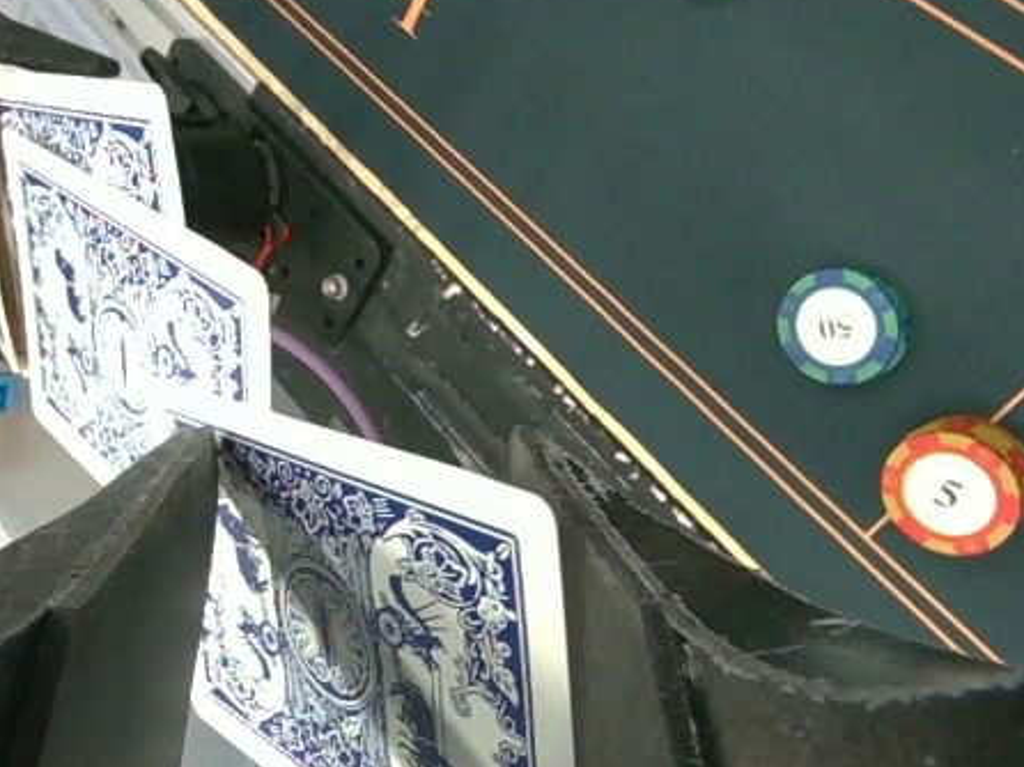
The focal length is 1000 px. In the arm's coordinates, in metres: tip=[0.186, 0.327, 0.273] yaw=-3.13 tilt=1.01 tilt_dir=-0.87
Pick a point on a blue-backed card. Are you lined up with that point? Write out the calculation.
Blue-backed card: pixel (384, 660)
Where the gripper would land if lowered straight down: (352, 504)
Gap right in the picture ≈ 0.016 m
Gap up in the picture ≈ -0.016 m
Picture right, in the arm's axes = (cos(yaw), sin(yaw)) = (cos(-3.13), sin(-3.13)) = (-1.000, -0.012)
Picture up, in the arm's axes = (-sin(yaw), cos(yaw)) = (0.012, -1.000)
Move = gap right · picture right + gap up · picture up = 0.016 · (-1.000, -0.012) + (-0.016) · (0.012, -1.000) = (-0.016, 0.016) m
Goal = tip + move = (0.186, 0.327) + (-0.016, 0.016) = (0.170, 0.343) m
Length of the move = √((-0.016)² + 0.016²) = 0.023 m
Lined up (within 0.02 m)? 0.023 ≥ 0.02, so no
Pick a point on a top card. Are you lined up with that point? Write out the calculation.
Top card: pixel (92, 120)
Where the gripper would land if lowered straight down: (352, 504)
Gap right in the picture ≈ -0.043 m
Gap up in the picture ≈ 0.059 m
Picture right, in the arm's axes = (cos(yaw), sin(yaw)) = (cos(-3.13), sin(-3.13)) = (-1.000, -0.012)
Picture up, in the arm's axes = (-sin(yaw), cos(yaw)) = (0.012, -1.000)
Move = gap right · picture right + gap up · picture up = -0.043 · (-1.000, -0.012) + 0.059 · (0.012, -1.000) = (0.044, -0.058) m
Goal = tip + move = (0.186, 0.327) + (0.044, -0.058) = (0.230, 0.269) m
Length of the move = √(0.044² + (-0.058)²) = 0.073 m
Lined up (within 0.02 m)? 0.073 ≥ 0.02, so no
